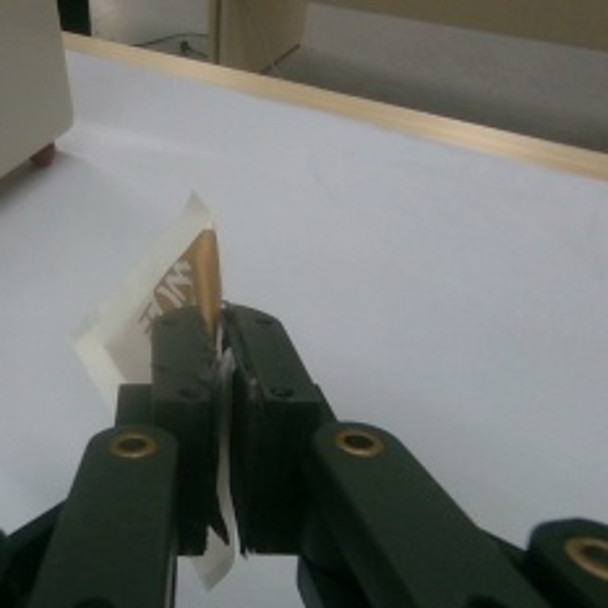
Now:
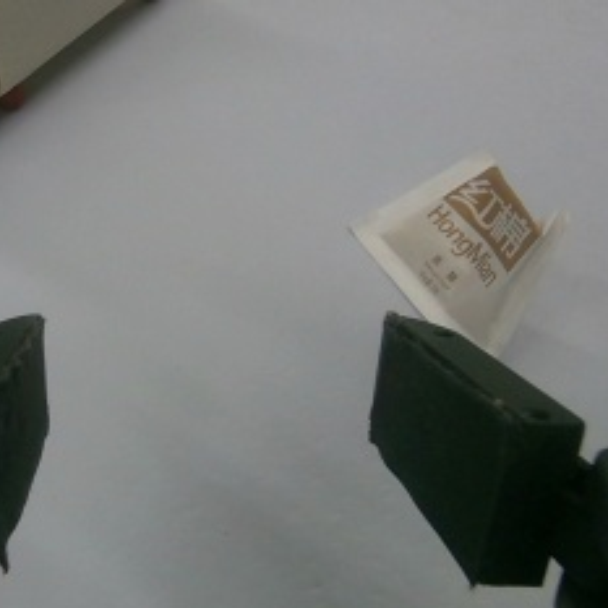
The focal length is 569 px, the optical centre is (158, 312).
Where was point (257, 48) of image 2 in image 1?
[133, 232]
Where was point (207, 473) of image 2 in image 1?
out of view
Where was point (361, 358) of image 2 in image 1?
out of view
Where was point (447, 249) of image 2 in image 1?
hidden
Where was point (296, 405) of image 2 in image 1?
out of view
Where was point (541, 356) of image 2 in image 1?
out of view
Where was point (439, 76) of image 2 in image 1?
[310, 279]
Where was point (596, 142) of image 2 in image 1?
[456, 372]
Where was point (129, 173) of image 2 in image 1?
out of view
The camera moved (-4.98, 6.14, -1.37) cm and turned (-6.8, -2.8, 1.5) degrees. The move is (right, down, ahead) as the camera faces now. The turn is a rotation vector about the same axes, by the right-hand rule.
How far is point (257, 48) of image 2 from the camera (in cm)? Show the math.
Match in image 1: (133, 232)
Lens distortion: small
Without the rotation = (133, 232) rotated by (6.8, 2.8, -1.5) degrees = (158, 162)
Disparity in y = 162 - 48 = 114 px
Pixels from centre = 162 - 312 = -150 px
Depth = (focal length · move down - pixels from centre · move ahead) / disparity = (569 · 6.14 - (-150) · (-1.37)) / 114 = (3493.66 - 205.5) / 114 = 3288.16 / 114 = 28.8 cm
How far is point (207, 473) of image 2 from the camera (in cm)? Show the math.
Match in image 1: out of view, so can't triangulate
Estimated depth ≈ 15.6 cm
